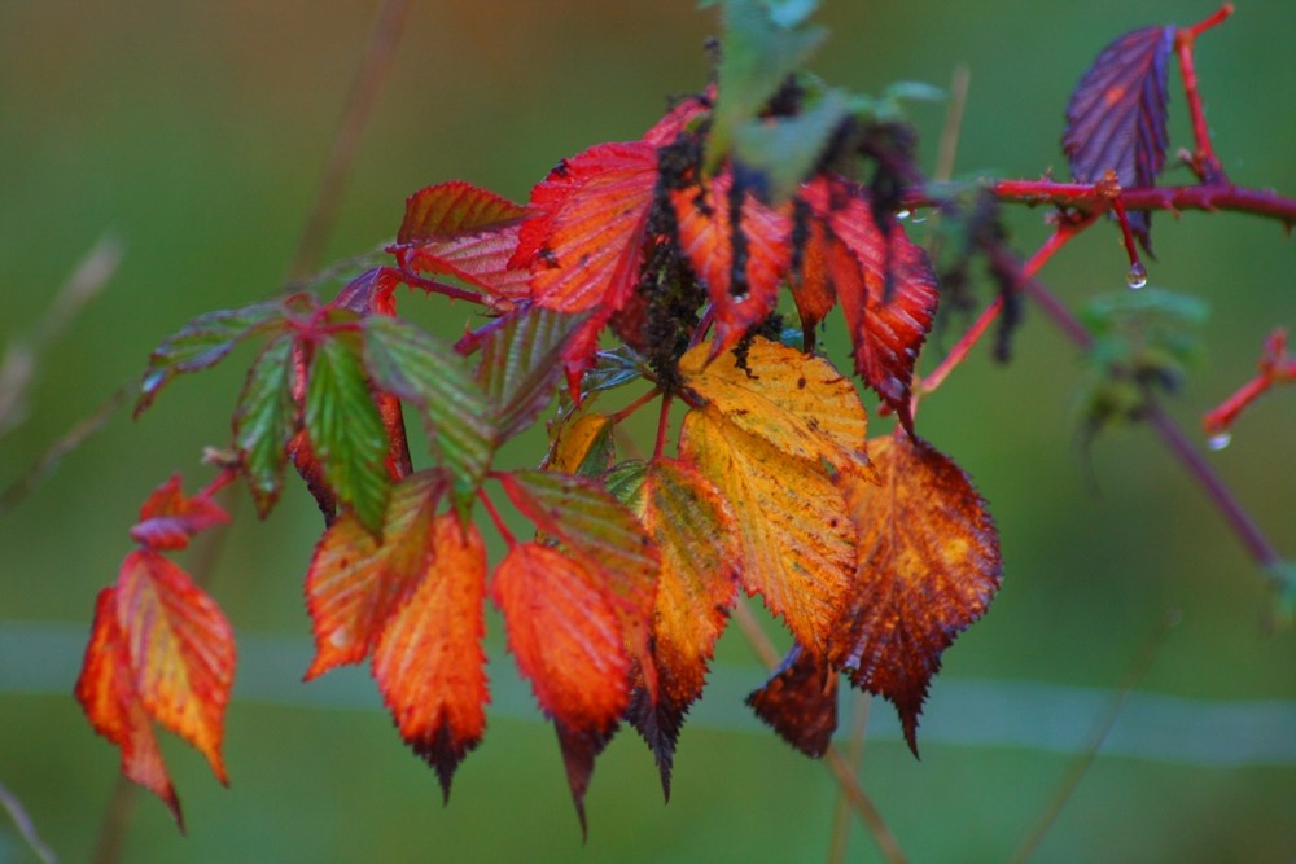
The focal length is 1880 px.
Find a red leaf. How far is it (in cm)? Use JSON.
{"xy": [915, 569], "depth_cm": 36.7}
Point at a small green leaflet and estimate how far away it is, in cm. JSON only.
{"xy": [346, 426], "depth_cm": 31.2}
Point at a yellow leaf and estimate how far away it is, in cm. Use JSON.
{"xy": [783, 527], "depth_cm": 34.9}
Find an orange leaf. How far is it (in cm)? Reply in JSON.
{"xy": [684, 596], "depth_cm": 34.2}
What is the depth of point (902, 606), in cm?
36.4
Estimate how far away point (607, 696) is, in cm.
31.7
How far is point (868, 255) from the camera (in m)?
0.34
